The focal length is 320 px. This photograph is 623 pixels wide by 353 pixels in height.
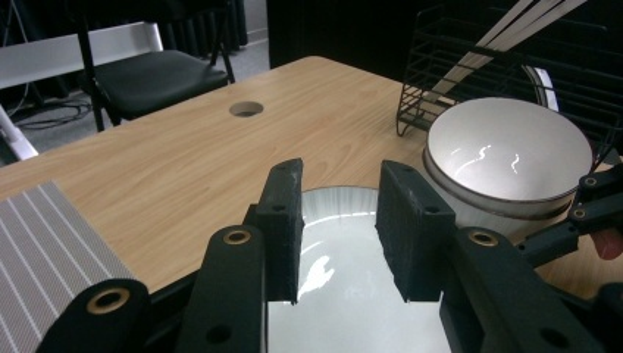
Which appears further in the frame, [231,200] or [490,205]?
[231,200]

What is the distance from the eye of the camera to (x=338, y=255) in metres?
0.256

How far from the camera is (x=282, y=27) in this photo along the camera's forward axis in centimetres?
141.7

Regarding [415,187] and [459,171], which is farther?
[459,171]

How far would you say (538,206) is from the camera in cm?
21.5

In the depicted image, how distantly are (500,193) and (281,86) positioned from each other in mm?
387

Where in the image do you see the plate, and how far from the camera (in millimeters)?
[353,293], 233 millimeters

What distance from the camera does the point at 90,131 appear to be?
1.584 metres

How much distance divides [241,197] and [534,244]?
243 millimetres

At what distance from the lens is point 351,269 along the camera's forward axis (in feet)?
0.812

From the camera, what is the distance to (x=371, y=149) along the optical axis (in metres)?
0.395

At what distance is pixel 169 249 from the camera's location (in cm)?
27.0

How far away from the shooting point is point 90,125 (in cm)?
162.5

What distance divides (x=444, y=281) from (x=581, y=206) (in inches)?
6.41

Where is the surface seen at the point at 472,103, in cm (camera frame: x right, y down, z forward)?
(14.4, -6.6, 28.4)

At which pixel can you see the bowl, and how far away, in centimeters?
[507,158], 26.3 centimeters

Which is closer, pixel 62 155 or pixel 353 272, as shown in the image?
pixel 353 272

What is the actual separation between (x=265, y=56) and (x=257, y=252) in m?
2.525

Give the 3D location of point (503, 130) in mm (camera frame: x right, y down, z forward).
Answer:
(167, -41, 277)

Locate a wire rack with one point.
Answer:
[478,59]
